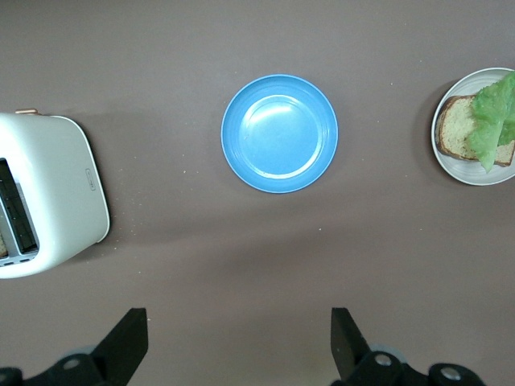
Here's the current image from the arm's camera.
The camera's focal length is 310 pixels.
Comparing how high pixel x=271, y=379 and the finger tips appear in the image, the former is lower.
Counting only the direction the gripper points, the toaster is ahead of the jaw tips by 10.2 in.
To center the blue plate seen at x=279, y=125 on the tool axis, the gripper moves 1.7 in right and 6.0 in up.
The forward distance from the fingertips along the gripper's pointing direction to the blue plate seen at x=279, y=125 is 15.4 in.
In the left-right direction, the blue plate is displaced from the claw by 1.7 in right.
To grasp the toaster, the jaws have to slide left.
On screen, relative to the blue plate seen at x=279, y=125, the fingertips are lower.
